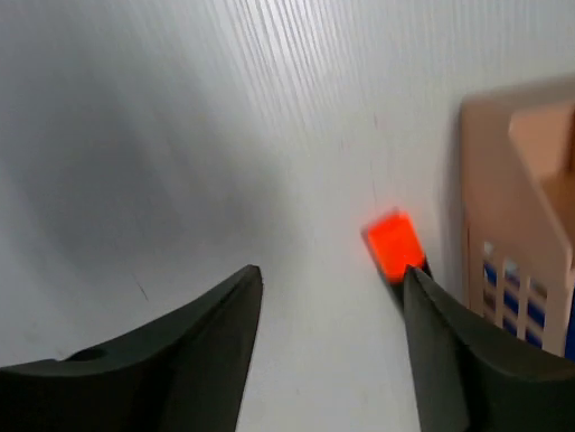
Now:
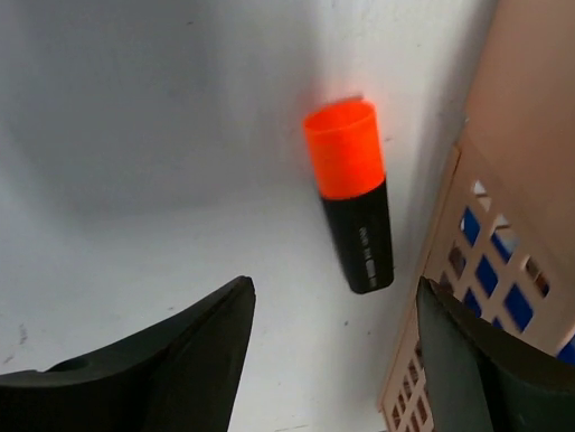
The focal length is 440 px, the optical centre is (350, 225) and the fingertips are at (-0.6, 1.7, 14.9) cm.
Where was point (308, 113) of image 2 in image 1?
[368, 226]
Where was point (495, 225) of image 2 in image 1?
[504, 267]
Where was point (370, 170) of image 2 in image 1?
[414, 251]
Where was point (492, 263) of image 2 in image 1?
[511, 292]
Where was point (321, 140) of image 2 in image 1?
[381, 239]
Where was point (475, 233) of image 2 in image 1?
[495, 276]
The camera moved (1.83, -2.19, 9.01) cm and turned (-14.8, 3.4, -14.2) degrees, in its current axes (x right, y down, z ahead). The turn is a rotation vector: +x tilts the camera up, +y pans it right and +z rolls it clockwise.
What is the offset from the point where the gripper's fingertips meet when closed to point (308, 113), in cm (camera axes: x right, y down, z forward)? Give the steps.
Match in image 1: (368, 226)
Lens distortion: small
Corrected for the turn = (368, 226) rotated by (14.8, -3.4, 14.2) degrees = (356, 112)
Parallax in x = 356 - 308 = 48 px
Pixels from centre = 356 - 350 = 6 px
Depth = (focal length * move right - pixels from centre * move ahead) / parallax = (440 * 1.83 - 6 * 9.01) / 48 = (805.2 - 54.06) / 48 = 751.14 / 48 = 15.6 cm
Right of the camera = (x - centre x) * depth / focal length = (308 - 350) * 15.6 / 440 = -1.5 cm
Down from the camera = (y - centre y) * depth / focal length = (113 - 225) * 15.6 / 440 = -4.0 cm
From the fingertips = (right, down, depth) - fingertips = (-1.5, -4.0, 15.6) - (-0.6, 1.7, 14.9) = (-0.9, -5.7, 0.7) cm
Is that point where the fingertips would close? no
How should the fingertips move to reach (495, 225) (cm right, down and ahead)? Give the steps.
Match in image 1: (504, 267)
Lens distortion: small
Corrected for the turn = (504, 267) rotated by (14.8, -3.4, 14.2) degrees = (474, 187)
Parallax in y = 187 - 225 = -38 px
Pixels from centre = 187 - 225 = -38 px
Depth = (focal length * move down - pixels from centre * move ahead) / parallax = (440 * (-2.19) - (-38) * 9.01) / (-38) = (-963.6 - (-342.38)) / (-38) = -621.22 / (-38) = 16.3 cm
Right of the camera = (x - centre x) * depth / focal length = (495 - 350) * 16.3 / 440 = 5.4 cm
Down from the camera = (y - centre y) * depth / focal length = (225 - 225) * 16.3 / 440 = 0.0 cm
From the fingertips = (right, down, depth) - fingertips = (5.4, 0.0, 16.3) - (-0.6, 1.7, 14.9) = (6.0, -1.7, 1.4) cm
Is that point where the fingertips would close? no
